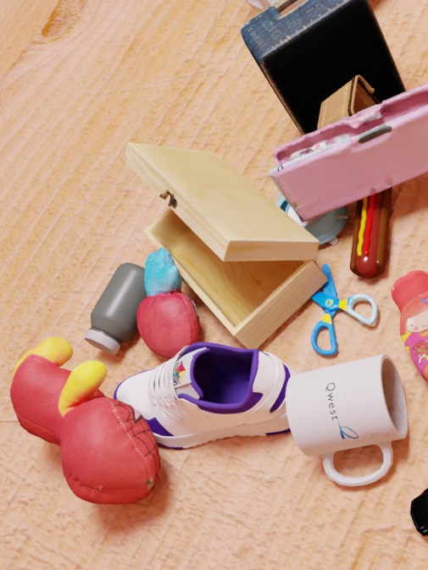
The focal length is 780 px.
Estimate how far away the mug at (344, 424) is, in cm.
76.1
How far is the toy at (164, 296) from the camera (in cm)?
92.3
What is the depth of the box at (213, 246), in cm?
92.0
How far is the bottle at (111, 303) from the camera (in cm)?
97.0
